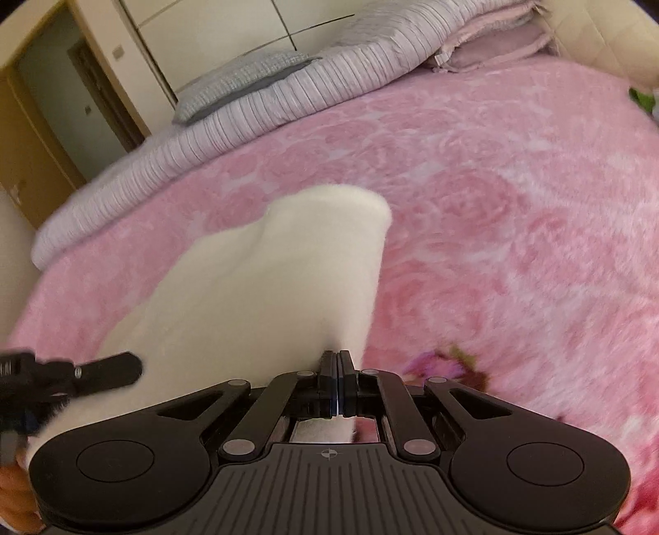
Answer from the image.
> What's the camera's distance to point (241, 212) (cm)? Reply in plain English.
The camera's distance to point (241, 212) comes out to 43.9 centimetres.
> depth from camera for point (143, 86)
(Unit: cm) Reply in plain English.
From the lens, point (143, 86) is about 150.2 centimetres away.
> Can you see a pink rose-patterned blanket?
Yes.
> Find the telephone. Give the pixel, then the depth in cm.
I can't tell, because I don't see any telephone.
